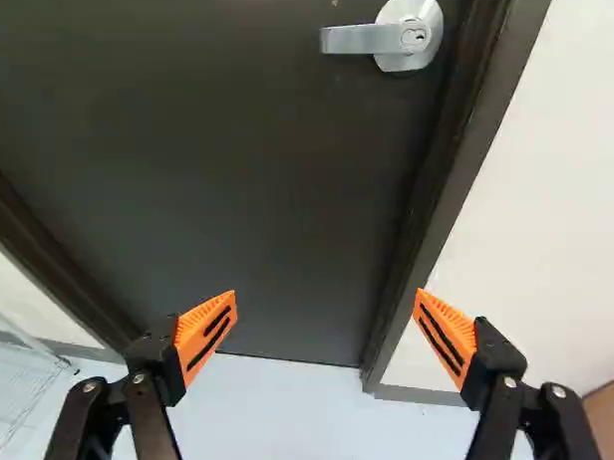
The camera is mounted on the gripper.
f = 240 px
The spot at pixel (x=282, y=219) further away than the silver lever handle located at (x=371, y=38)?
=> yes
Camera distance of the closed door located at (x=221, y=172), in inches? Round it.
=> approx. 18 in
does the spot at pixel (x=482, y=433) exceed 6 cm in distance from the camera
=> yes
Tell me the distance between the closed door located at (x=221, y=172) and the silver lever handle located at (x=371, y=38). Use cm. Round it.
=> approx. 31 cm
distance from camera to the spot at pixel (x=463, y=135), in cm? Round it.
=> approx. 28 cm
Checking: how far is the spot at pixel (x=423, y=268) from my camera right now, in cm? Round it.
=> approx. 41 cm
